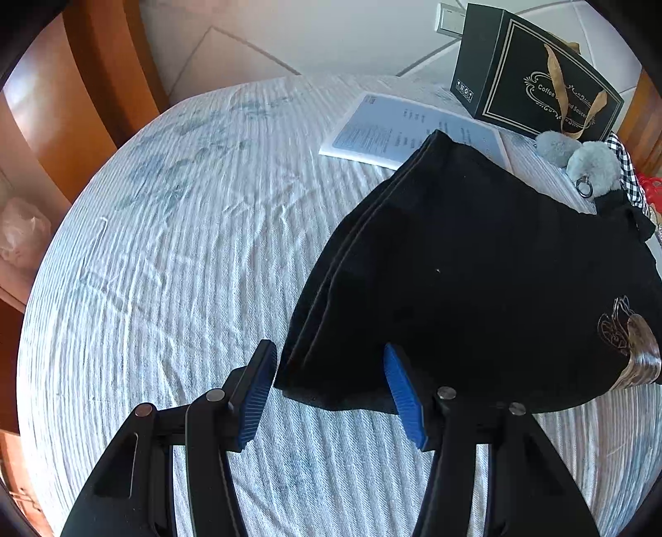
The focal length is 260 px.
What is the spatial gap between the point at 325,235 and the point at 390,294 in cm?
5.8

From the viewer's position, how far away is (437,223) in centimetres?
15.2

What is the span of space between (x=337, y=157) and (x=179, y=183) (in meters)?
0.146

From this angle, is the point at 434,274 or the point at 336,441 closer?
the point at 336,441

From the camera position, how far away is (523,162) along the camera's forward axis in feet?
0.690

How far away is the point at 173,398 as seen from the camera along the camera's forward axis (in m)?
0.115

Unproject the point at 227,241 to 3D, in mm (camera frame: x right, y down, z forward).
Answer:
(-68, -26, 162)

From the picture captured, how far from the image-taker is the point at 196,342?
13.1 cm

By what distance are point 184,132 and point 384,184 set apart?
26.1 centimetres

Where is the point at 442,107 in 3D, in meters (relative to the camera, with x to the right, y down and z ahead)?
(0.152, -0.231, 0.258)

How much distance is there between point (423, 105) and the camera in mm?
251

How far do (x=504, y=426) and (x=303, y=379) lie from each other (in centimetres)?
8.8

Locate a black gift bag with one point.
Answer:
(533,78)

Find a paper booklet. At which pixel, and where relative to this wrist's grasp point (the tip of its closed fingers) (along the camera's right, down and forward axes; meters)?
(396, 128), offset (0.069, -0.188, 0.088)

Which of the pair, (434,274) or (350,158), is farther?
(350,158)

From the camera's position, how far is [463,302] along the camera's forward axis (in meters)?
0.130

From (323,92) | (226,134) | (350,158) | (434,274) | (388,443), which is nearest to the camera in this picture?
(388,443)

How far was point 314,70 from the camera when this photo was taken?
16.76 inches

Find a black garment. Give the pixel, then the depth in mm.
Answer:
(475, 272), 137 mm

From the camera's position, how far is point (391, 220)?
15.1cm
